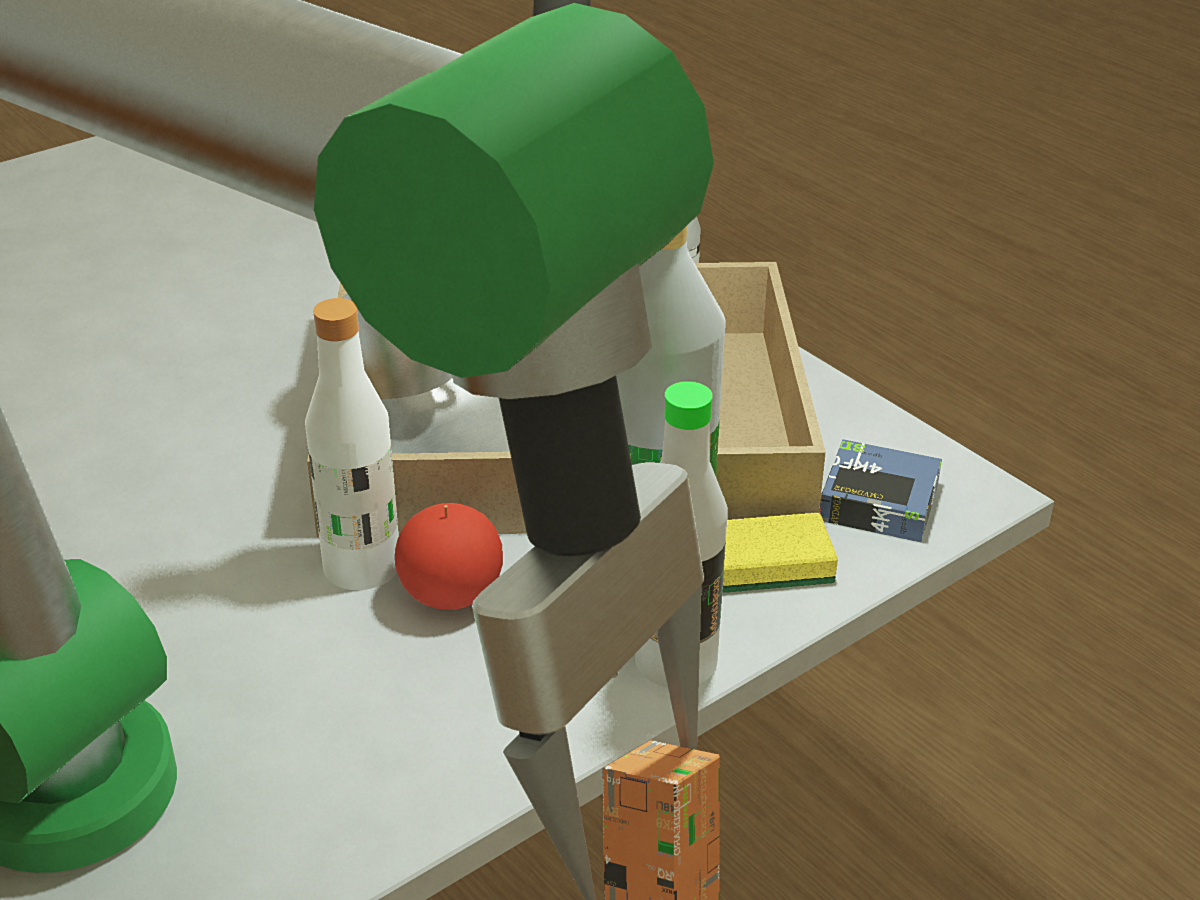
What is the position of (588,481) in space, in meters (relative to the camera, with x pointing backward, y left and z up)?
(-0.628, 0.005, -0.012)

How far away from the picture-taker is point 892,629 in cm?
219.3

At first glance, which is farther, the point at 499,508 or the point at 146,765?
the point at 499,508

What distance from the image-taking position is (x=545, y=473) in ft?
2.057

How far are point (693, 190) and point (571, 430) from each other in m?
0.104

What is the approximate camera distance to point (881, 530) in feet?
4.179

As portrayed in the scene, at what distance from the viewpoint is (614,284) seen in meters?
0.592

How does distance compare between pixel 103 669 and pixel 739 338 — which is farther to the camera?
pixel 739 338

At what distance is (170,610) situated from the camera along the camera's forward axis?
119.8 centimetres

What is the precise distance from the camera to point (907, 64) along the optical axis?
379.9cm

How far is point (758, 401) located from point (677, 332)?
37.8 centimetres

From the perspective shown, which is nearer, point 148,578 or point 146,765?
point 146,765

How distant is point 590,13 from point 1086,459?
2065 millimetres

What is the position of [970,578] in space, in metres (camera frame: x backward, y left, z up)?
(-2.281, -0.529, -0.184)

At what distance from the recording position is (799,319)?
2853mm

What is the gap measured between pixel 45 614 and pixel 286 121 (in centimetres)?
45.9

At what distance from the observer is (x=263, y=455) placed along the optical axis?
4.455 ft
